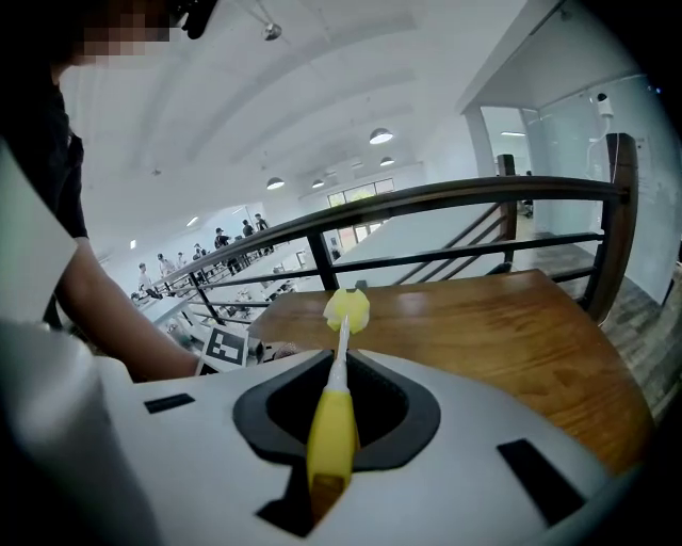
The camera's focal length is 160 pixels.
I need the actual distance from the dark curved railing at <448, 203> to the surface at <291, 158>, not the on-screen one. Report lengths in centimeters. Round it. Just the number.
626
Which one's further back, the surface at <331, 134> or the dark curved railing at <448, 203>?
surface at <331, 134>
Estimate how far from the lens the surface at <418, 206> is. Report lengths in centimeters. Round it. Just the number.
46
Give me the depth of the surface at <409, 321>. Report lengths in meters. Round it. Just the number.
0.38
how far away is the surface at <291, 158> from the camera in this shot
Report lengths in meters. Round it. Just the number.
4.94
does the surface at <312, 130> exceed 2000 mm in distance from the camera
Yes.
